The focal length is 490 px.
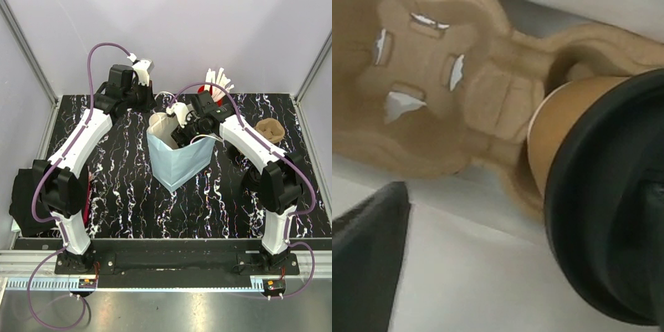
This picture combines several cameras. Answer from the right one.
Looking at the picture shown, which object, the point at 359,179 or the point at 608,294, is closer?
the point at 608,294

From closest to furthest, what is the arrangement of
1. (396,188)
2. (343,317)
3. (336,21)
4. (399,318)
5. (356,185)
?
(343,317)
(396,188)
(399,318)
(336,21)
(356,185)

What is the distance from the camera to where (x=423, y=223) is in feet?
0.870

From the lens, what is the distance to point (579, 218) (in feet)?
0.508

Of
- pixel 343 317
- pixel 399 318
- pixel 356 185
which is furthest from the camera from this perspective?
pixel 356 185

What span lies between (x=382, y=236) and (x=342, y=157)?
0.169m

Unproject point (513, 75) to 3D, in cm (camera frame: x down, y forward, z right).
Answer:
(-4.4, 23.5, 0.7)

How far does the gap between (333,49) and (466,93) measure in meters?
0.073

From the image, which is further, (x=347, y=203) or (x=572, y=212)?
(x=347, y=203)

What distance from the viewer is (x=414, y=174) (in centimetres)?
25.8

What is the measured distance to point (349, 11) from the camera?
24.8 cm

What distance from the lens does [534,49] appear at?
22.6cm

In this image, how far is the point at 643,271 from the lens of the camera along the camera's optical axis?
150 mm

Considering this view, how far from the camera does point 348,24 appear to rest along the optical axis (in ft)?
0.829

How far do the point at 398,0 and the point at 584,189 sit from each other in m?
0.160

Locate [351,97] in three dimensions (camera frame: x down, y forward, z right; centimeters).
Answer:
(-3.8, 27.3, -8.1)

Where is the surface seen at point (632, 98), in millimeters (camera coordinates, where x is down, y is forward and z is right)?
(-21, 148, 42)

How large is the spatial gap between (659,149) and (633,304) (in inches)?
1.96

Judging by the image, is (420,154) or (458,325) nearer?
(458,325)

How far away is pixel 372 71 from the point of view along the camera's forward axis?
0.281 meters

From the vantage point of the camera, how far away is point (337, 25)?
0.247m

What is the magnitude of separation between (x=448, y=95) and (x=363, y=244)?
17.1 cm
